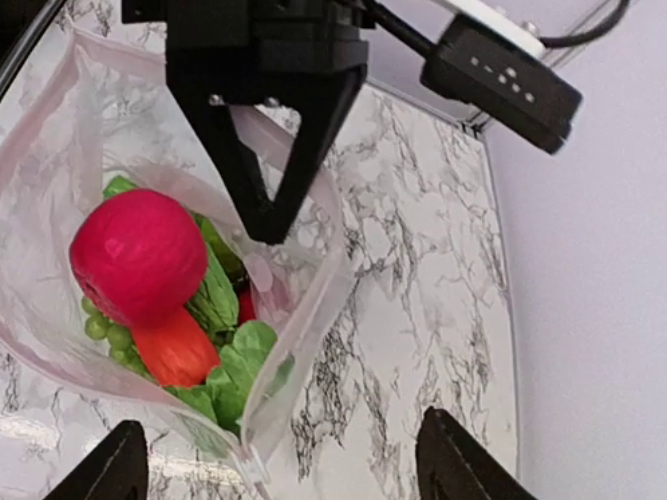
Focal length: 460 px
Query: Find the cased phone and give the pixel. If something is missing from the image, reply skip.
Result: skip
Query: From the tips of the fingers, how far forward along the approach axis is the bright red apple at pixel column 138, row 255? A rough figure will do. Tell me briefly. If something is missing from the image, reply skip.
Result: About 12cm.
